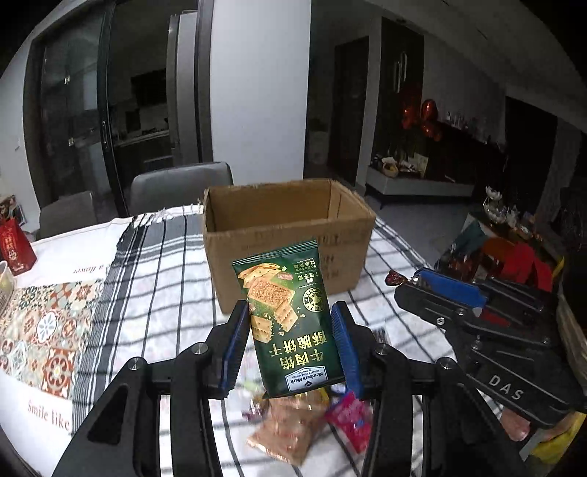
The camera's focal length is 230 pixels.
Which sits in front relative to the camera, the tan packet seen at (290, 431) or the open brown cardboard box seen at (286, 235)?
I'd say the tan packet.
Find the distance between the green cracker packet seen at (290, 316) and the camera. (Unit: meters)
I'd estimate 0.113 m.
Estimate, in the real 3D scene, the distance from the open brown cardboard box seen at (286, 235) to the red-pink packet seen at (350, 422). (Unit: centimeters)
They're about 23.6 cm apart.
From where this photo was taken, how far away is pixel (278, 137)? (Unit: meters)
1.310 m.
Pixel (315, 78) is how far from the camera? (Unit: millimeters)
The camera is 2722 mm from pixel (315, 78).
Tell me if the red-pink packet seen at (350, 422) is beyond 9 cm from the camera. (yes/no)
yes
